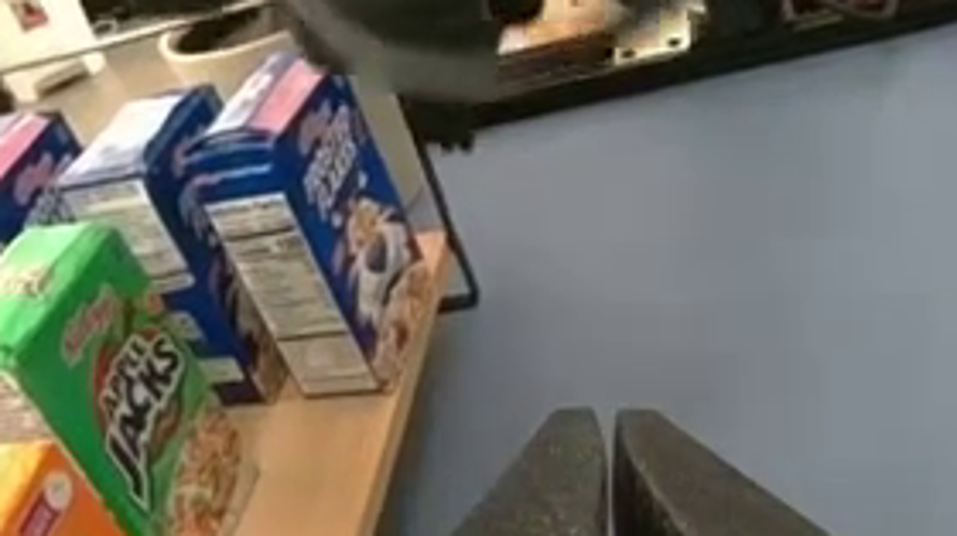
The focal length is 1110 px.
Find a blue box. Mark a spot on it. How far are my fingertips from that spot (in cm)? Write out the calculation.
Where the fingertips would meet: at (607, 456), depth ≈ 11.0 cm
Blue box: at (333, 268), depth ≈ 42.2 cm
Ahead = object depth - fingertip depth = 42.2 - 11.0 = 31.2 cm
Right of the fingertips ≈ -7.5 cm
Down from the fingertips ≈ -1.7 cm
Distance = √(ahead² + right² + down²) = √(31.2² + (-7.5)² + (-1.7)²) = 32.1 cm
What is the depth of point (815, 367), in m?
0.46
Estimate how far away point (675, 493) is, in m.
0.09
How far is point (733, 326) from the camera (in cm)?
49.4
